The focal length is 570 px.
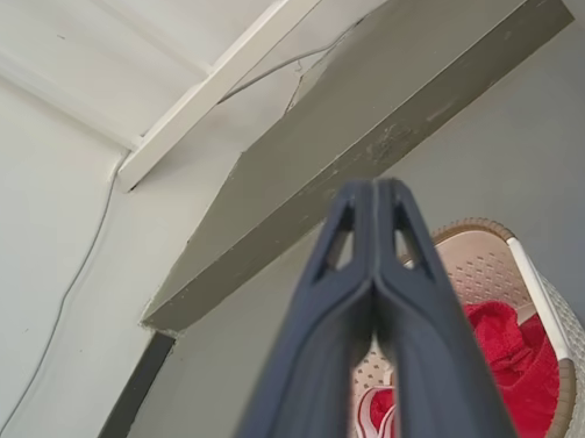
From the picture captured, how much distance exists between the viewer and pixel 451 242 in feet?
1.720

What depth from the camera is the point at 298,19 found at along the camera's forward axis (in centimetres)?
85.2

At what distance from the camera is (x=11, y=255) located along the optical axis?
998mm

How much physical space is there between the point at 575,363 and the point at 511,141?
378 mm

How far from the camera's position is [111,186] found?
1.059m

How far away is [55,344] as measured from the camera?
3.454 ft

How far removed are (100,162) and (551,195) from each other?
768mm

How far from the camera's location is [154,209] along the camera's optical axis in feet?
3.630

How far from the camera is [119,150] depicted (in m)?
1.058

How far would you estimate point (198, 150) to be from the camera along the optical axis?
1135mm

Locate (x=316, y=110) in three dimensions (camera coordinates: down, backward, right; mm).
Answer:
(-196, -1013, 45)

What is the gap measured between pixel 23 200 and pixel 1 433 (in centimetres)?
38.9

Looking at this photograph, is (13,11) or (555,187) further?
(13,11)

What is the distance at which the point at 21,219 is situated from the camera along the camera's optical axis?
0.996 meters

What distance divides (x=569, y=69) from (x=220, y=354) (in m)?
0.716

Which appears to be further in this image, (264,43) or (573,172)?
(264,43)

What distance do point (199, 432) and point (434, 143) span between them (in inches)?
22.94

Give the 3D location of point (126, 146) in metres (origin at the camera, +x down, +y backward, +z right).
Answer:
(-0.131, -1.043, -0.294)

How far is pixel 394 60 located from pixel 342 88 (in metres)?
0.121

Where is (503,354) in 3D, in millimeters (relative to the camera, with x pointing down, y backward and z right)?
(116, -483, 180)
